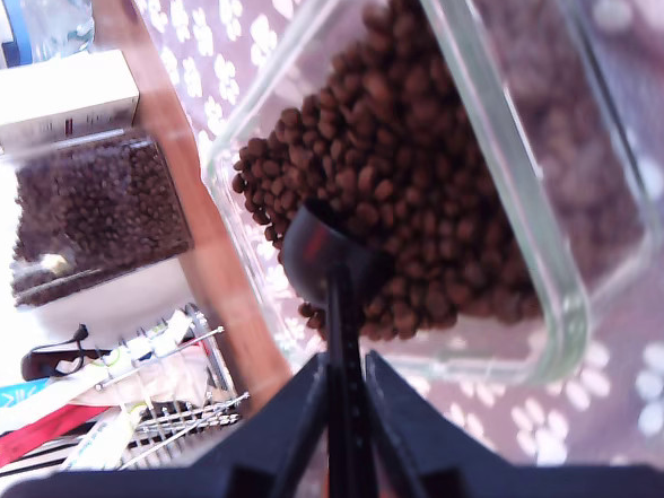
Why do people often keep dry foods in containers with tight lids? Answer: A tight lid keeps out moisture and pests, so the food stays fresh longer.
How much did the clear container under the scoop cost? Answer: I can't tell from the photo what the container cost.
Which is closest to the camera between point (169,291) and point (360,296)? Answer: point (360,296)
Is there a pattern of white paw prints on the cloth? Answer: Yes, the cloth has white paw prints on it.
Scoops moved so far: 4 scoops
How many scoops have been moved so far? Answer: 4 scoops
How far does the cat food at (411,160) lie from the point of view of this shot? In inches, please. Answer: 6.7in
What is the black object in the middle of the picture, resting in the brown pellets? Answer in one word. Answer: Scoop
